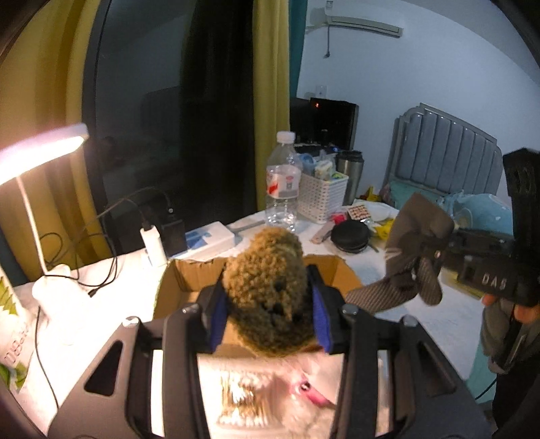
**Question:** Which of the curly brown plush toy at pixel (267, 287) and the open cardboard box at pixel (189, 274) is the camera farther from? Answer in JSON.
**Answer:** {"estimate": "open cardboard box"}

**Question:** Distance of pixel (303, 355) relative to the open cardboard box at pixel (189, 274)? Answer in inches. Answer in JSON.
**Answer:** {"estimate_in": 7.6}

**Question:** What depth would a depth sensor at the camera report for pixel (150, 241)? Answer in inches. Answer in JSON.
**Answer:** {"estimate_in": 11.5}

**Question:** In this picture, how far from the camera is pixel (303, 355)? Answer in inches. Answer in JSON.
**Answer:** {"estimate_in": 7.6}

